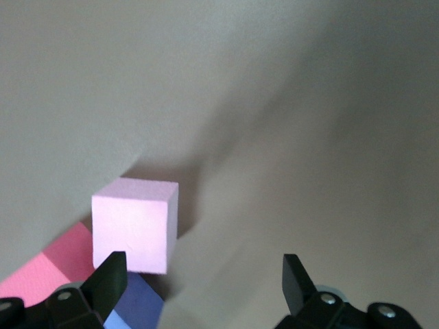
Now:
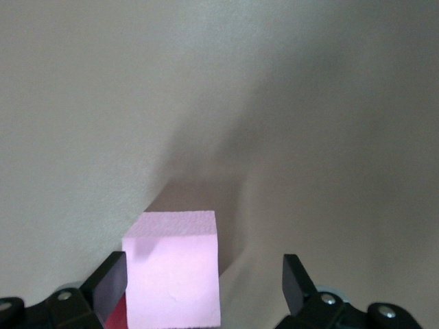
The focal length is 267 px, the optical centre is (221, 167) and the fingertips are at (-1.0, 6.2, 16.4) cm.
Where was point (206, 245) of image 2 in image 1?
[158, 209]
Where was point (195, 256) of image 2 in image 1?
[149, 217]
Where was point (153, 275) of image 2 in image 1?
[115, 227]
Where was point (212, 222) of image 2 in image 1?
[170, 192]
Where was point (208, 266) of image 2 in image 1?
[159, 226]
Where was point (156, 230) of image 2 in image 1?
[122, 193]
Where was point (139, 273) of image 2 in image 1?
[104, 224]
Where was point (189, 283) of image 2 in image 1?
[143, 237]
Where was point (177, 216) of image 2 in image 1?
[145, 183]
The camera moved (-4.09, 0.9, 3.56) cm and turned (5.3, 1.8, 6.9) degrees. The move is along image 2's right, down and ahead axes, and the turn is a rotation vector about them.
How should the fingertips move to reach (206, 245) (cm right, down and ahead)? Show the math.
Match in image 1: (158, 209)
Lens distortion: small
Corrected for the turn = (158, 209) rotated by (-5.3, -1.8, -6.9) degrees = (155, 243)
Disparity in x = 155 − 206 = -51 px
Pixels from centre = 155 − 221 = -66 px
Depth = (focal length × move right − pixels from centre × move ahead) / disparity = (267 × (-4.09) − (-66) × 3.56) / (-51) = (-1092.03 − (-234.96)) / (-51) = -857.07 / (-51) = 16.8 cm
Right of the camera = (x − centre x) × depth / focal length = (206 − 221) × 16.8 / 267 = -0.9 cm
Down from the camera = (y − centre y) × depth / focal length = (245 − 167) × 16.8 / 267 = 4.9 cm
Offset = (right, down, depth) − fingertips = (-0.9, 4.9, 16.8) − (-1.0, 6.2, 16.4) = (0.1, -1.3, 0.4) cm
Between the fingers? maybe
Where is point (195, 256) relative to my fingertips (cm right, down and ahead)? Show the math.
Match in image 1: (149, 217)
Lens distortion: small
Corrected for the turn = (149, 217) rotated by (-5.3, -1.8, -6.9) degrees = (146, 253)
Disparity in x = 146 − 195 = -49 px
Pixels from centre = 146 − 221 = -75 px
Depth = (focal length × move right − pixels from centre × move ahead) / disparity = (267 × (-4.09) − (-75) × 3.56) / (-49) = (-1092.03 − (-267)) / (-49) = -825.03 / (-49) = 16.8 cm
Right of the camera = (x − centre x) × depth / focal length = (195 − 221) × 16.8 / 267 = -1.6 cm
Down from the camera = (y − centre y) × depth / focal length = (256 − 167) × 16.8 / 267 = 5.6 cm
Offset = (right, down, depth) − fingertips = (-1.6, 5.6, 16.8) − (-1.0, 6.2, 16.4) = (-0.6, -0.6, 0.4) cm
Between the fingers? yes
